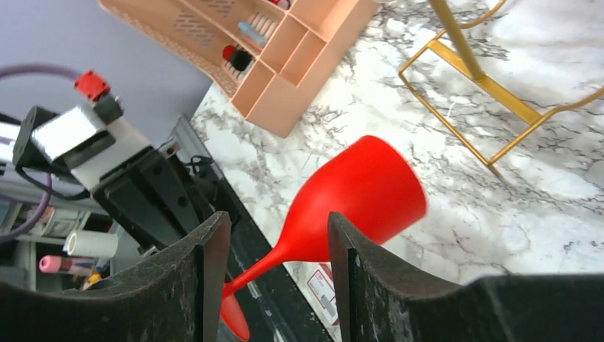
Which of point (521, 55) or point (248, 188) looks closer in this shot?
point (521, 55)

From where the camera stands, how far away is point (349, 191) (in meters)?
0.239

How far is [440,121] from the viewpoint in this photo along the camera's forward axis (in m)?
0.402

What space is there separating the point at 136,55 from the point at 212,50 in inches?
6.48

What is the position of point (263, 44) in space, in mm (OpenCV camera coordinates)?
(-75, -246, 656)

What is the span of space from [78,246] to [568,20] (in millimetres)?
1027

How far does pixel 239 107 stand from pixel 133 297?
49.8 centimetres

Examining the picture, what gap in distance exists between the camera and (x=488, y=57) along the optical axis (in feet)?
1.261

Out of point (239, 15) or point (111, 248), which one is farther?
point (111, 248)

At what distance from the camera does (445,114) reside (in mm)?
401

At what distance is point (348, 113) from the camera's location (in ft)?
1.630

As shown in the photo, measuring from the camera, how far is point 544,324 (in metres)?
0.032

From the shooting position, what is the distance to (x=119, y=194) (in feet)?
0.818

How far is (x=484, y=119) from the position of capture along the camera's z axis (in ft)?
1.213

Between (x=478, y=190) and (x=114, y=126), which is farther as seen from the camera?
(x=478, y=190)

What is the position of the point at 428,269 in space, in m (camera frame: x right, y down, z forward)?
(0.135, 0.106, 0.366)

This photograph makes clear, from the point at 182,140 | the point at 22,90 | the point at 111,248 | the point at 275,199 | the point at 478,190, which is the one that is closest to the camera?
the point at 478,190

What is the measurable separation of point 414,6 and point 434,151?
0.217 m

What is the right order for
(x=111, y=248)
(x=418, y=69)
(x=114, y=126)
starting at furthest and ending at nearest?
(x=111, y=248) → (x=418, y=69) → (x=114, y=126)

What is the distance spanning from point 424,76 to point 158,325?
434 millimetres

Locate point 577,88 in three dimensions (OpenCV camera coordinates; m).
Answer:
(0.258, -0.077, 0.323)

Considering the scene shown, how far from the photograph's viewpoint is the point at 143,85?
75.9 centimetres

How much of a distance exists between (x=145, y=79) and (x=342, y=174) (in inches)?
26.31
